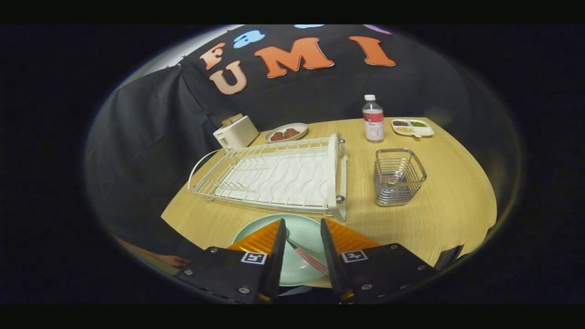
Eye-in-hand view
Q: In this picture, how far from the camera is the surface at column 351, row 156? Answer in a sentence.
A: I'd say 0.407 meters.
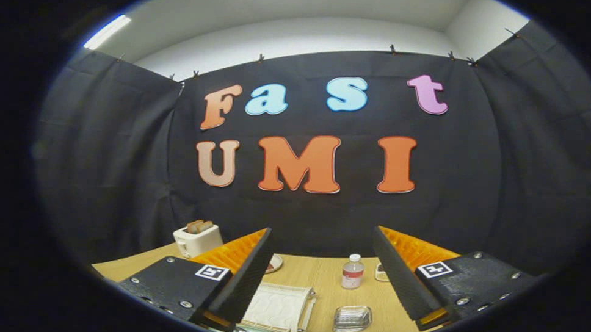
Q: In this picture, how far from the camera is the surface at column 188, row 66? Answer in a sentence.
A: I'd say 1.227 meters.
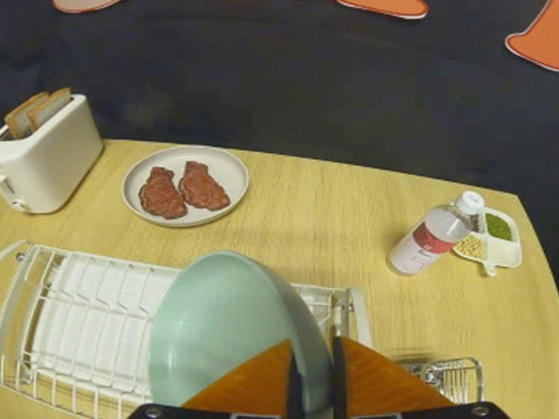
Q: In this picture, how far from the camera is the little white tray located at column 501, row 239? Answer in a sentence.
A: I'd say 0.499 meters.
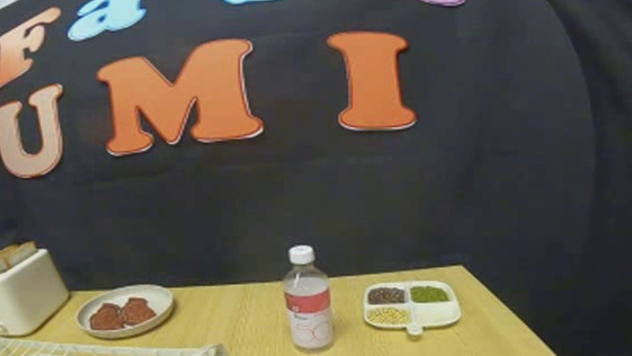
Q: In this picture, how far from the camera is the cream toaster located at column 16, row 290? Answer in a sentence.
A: I'd say 0.478 meters.
